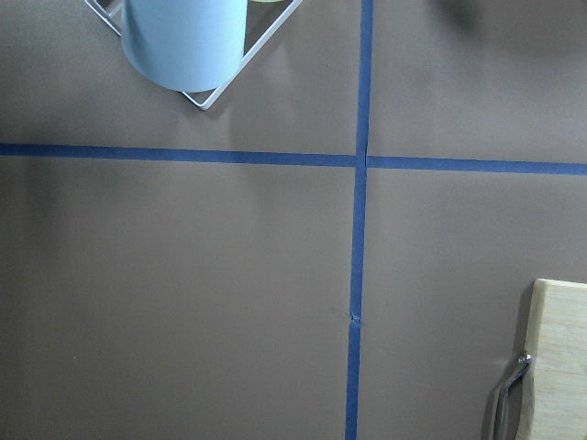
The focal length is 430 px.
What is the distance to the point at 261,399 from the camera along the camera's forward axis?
363 millimetres

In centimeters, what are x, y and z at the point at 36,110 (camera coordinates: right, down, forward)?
(-21.3, -9.3, 35.2)

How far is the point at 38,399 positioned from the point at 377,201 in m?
0.332

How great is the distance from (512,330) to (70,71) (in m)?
0.430

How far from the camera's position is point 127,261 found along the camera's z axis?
1.173 ft

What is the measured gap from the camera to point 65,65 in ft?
1.153

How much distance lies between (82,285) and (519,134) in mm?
389

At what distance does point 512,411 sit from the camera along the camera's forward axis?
36.4 cm

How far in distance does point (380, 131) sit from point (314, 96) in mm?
62

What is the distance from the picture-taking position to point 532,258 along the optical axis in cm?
36.2

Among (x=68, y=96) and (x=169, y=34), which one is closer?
(x=169, y=34)

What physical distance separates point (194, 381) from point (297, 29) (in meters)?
0.307

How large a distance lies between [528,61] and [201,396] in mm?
395

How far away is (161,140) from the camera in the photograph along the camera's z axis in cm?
35.5

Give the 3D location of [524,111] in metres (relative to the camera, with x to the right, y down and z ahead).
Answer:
(0.193, -0.093, 0.358)

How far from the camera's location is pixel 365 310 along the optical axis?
14.23 inches

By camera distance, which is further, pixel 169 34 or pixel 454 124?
pixel 454 124

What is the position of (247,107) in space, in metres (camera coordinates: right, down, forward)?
(-0.039, -0.095, 0.355)

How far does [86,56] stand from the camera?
351 millimetres

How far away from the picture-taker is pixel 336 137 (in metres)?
0.357

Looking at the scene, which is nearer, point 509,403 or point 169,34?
point 169,34
